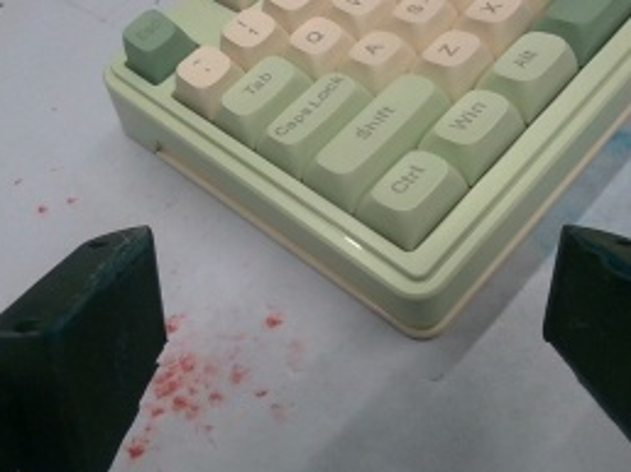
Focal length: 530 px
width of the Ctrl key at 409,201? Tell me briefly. Maybe 0.022 m.
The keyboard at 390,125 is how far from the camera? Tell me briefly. The keyboard at 390,125 sits about 0.133 m away.
